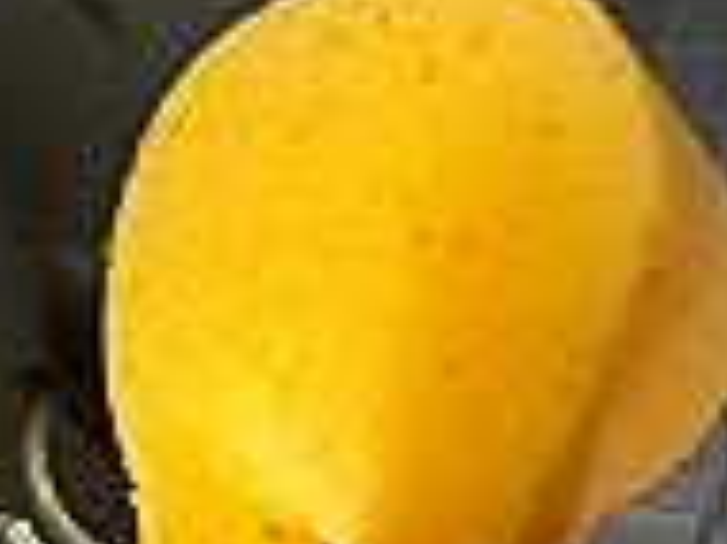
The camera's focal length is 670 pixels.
Question: Taking point (80, 195) as the reference, how far behind it is point (684, 494) in depth?
Answer: About 31.4 cm

Question: How far from the camera would you say point (42, 402) is?
Answer: About 32.5 cm

Question: How far away from the viewer does point (65, 241) sit?
Answer: About 35.6 cm

Question: From the camera, how far is point (715, 141)?
Answer: About 56.5 cm

Question: Point (118, 80) — depth?
Answer: About 32.6 cm

